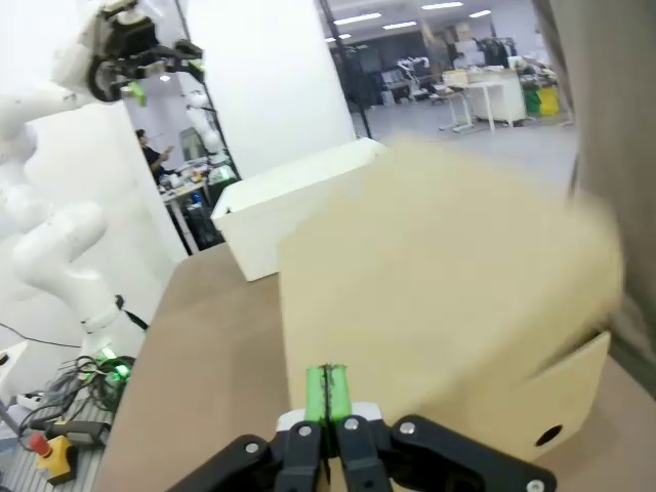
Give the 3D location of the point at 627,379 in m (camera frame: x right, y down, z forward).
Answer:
(0.266, 0.105, 0.229)

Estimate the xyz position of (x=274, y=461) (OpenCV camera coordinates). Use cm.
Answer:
(-1.1, 5.1, 8.4)

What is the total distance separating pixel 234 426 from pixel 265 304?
0.232 metres

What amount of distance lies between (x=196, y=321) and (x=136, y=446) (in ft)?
0.810

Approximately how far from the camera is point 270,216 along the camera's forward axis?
62.7 cm

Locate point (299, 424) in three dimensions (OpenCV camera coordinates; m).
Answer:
(-0.005, 0.045, 0.093)

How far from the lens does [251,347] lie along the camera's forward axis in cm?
47.6

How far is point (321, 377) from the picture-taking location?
123 mm

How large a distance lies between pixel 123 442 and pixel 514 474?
0.452 metres

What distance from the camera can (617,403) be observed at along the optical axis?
21.9 cm

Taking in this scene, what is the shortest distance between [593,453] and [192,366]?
0.472 meters

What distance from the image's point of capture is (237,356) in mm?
471

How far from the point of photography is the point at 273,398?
0.382 m

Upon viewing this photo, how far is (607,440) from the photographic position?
0.654ft

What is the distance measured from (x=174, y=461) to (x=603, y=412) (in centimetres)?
40.8

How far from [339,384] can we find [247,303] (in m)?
0.483

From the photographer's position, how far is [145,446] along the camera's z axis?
14.33 inches

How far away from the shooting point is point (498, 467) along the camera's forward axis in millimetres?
70
